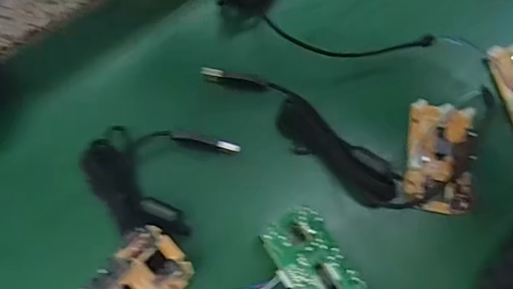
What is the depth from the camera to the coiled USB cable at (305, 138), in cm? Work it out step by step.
Edges: (226, 71), (404, 208)
True span across the line of sight: about 16.0 cm
Apparent span = sqrt((404 - 226)^2 + (208 - 71)^2) = 225 px
Focal length: about 440 px
Distance from the camera = focal length * true span / apparent span = 440 * 16.0 / 225 = 31.3 cm
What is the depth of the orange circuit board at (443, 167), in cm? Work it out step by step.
Edges: (445, 103), (435, 212)
True span across the line of sight: about 7.9 cm
Apparent span = sqrt((445 - 435)^2 + (212 - 103)^2) = 109 px
Distance from the camera = focal length * true span / apparent span = 440 * 7.9 / 109 = 31.9 cm
